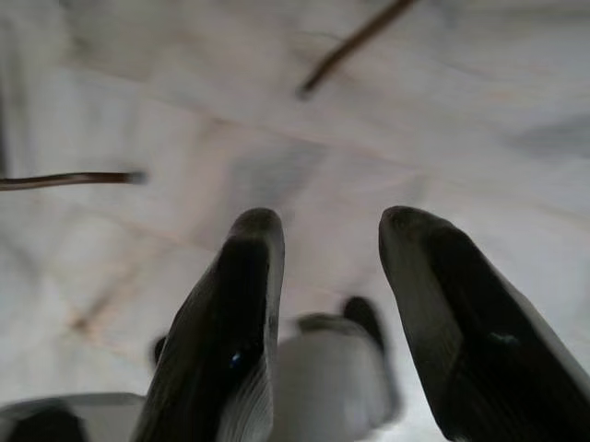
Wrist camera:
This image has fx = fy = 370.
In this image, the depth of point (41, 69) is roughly 0.86m.
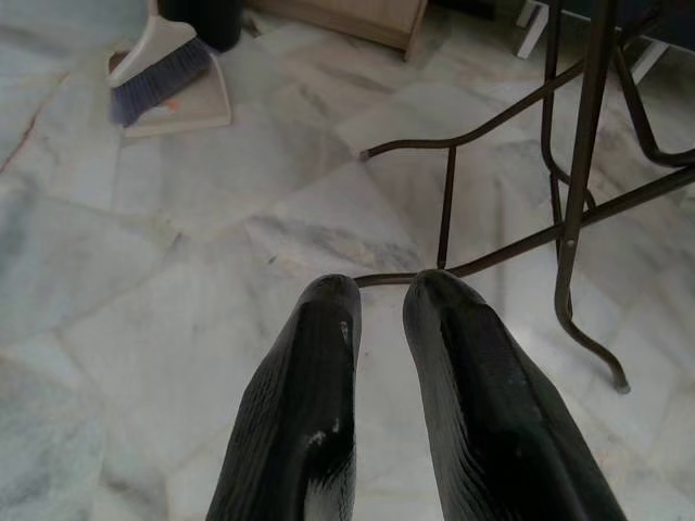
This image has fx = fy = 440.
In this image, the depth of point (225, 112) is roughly 1.14m.
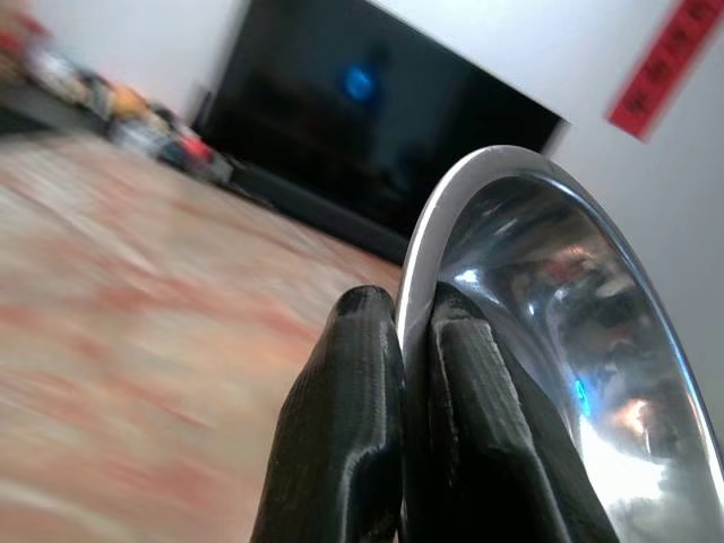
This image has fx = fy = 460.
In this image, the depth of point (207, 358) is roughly 0.37m.
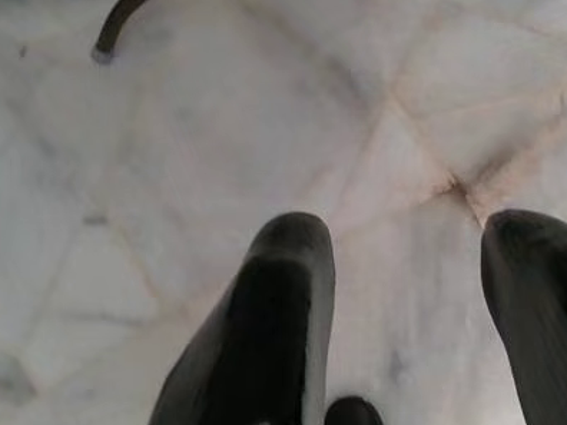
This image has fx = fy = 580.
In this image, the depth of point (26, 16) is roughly 0.92m.
